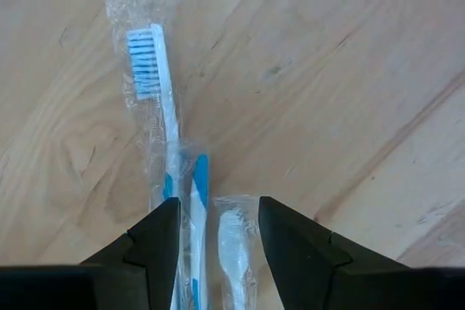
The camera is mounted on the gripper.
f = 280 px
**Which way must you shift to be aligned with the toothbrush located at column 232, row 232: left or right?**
right

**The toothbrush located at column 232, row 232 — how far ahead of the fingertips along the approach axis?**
2.4 cm

